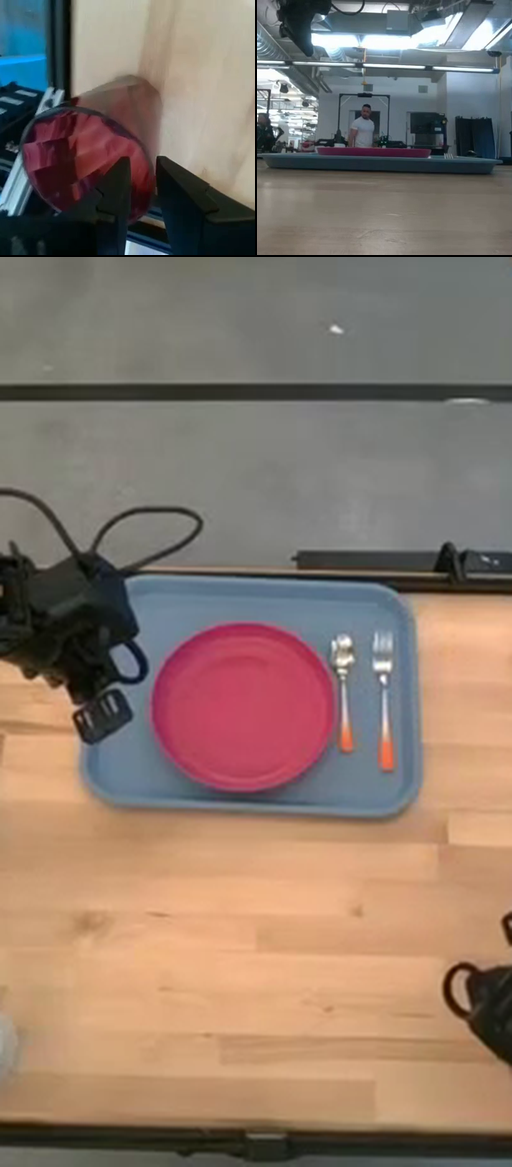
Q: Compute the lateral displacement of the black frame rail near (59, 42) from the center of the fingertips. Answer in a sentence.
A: The lateral shift required before the jaws line up with the black frame rail near (59, 42) is 7.6 centimeters left.
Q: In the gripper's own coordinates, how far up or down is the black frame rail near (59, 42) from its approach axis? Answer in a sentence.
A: On the wrist cam picture, the black frame rail near (59, 42) is away from where the fingers aim, vertically, by 5.5 centimeters up.
